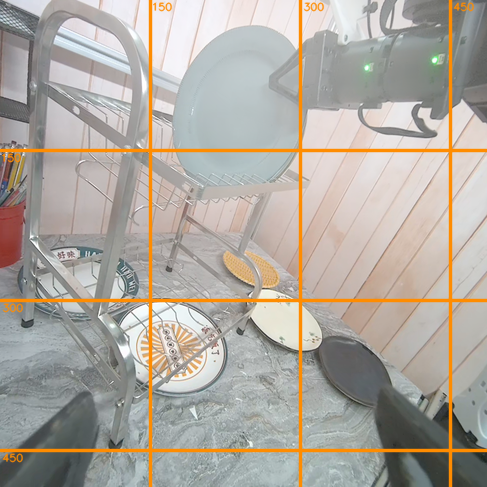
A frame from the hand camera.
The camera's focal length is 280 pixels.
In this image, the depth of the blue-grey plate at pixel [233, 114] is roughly 0.371 meters.
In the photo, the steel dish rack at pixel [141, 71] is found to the left of the gripper.
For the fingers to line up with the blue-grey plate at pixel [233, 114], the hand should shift 0.003 meters right.
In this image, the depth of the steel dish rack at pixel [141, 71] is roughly 0.228 meters.
